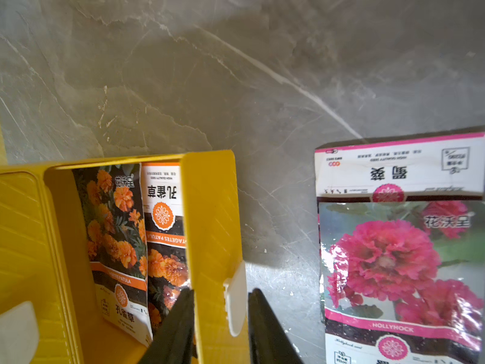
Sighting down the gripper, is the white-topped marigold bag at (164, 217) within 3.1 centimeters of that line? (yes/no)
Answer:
No
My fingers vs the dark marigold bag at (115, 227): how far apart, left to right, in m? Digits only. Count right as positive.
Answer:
-0.105
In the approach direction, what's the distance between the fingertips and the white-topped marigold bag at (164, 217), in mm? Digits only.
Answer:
87
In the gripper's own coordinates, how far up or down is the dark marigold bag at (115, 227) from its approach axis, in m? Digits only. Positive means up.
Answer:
-0.044
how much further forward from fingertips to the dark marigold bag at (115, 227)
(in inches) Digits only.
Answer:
4.2
